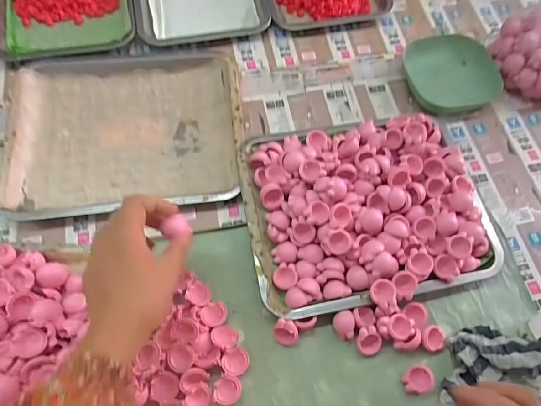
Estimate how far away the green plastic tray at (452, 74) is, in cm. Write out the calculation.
Endpoints: (404, 74), (500, 74)
True size ~ 15.7 cm
Size in pixels = 500 - 404 = 96 px
Focal length ~ 360 px
Depth = focal length * true size / size in pixels = 360 * 15.7 / 96 = 58.9 cm
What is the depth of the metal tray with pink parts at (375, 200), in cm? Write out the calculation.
Endpoints: (252, 249), (483, 204)
True size ~ 30.8 cm
Size in pixels = sqrt((483 - 252)**2 + (249 - 204)**2) = 235 px
Depth = focal length * true size / size in pixels = 360 * 30.8 / 235 = 47.2 cm
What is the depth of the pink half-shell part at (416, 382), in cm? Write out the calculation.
Endpoints: (400, 379), (435, 379)
True size ~ 3.9 cm
Size in pixels = 435 - 400 = 35 px
Depth = focal length * true size / size in pixels = 360 * 3.9 / 35 = 40.1 cm
